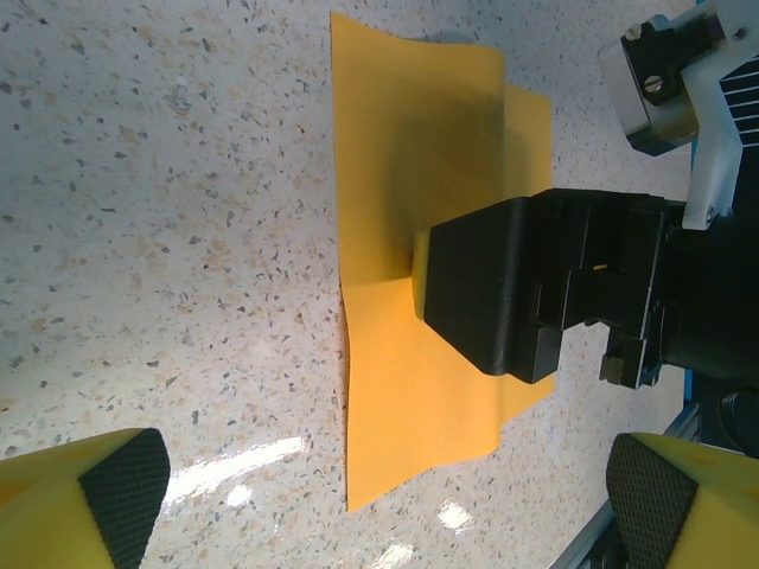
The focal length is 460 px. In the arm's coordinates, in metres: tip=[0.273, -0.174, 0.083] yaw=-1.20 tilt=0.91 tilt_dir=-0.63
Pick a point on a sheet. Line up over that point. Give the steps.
Sheet: at (403, 178)
Spot straight below the gripper: (214, 387)
Offset right in the picture ≈ 0.087 m
Offset up in the picture ≈ 0.077 m
Picture right, in the arm's axes = (cos(yaw), sin(yaw)) = (cos(-1.20), sin(-1.20)) = (0.362, -0.932)
Picture up, in the arm's axes = (-sin(yaw), cos(yaw)) = (0.932, 0.362)
Move = offset right × picture right + offset up × picture up = 0.087 × (0.362, -0.932) + 0.077 × (0.932, 0.362) = (0.103, -0.053) m
Target = tip + move = (0.273, -0.174) + (0.103, -0.053) = (0.376, -0.227) m
Distance to move = √(0.103² + (-0.053)²) = 0.116 m
Lined up before the move (within 0.02 m)? 0.116 ≥ 0.02, so no
